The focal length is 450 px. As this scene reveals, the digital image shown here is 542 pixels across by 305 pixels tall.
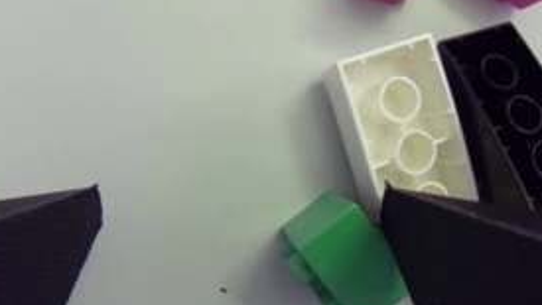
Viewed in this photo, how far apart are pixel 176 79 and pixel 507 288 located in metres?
0.110

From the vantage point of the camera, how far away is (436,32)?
147 mm

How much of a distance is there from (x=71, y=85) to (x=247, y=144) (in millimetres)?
60

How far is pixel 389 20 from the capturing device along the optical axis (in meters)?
0.145

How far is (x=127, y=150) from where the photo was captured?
5.37 inches

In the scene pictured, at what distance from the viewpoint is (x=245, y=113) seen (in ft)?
0.460

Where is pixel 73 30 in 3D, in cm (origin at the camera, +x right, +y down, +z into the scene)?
(-6.5, -3.9, 13.3)

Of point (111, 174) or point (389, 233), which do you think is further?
point (111, 174)

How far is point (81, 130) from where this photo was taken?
0.135 meters

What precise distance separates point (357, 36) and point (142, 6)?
0.235ft

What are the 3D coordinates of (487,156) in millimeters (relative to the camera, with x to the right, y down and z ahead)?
(63, 3, 119)

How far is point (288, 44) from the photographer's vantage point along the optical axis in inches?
5.55

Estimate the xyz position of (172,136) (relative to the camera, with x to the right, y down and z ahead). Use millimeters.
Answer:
(-31, -5, 138)

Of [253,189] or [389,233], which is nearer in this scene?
[389,233]

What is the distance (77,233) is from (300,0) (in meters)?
0.099

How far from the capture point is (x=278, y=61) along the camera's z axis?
0.141m

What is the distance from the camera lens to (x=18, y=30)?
13.1cm

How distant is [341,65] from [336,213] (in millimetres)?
40

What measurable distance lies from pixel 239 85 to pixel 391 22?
56 mm

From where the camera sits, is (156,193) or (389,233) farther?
(156,193)

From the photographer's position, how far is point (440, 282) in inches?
3.39
